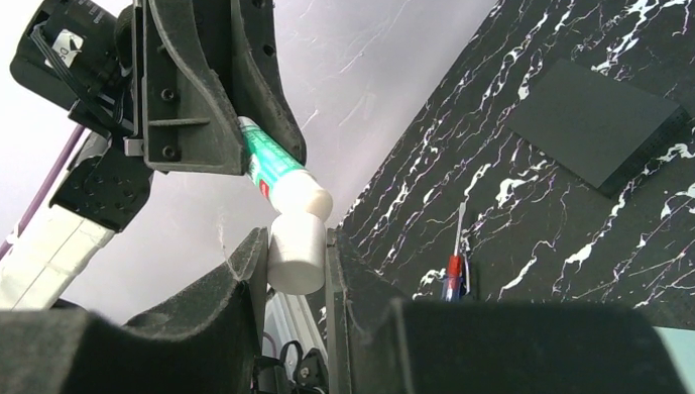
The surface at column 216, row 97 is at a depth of 19 centimetres.
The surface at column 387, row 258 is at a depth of 67 centimetres.
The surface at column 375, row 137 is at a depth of 79 centimetres.
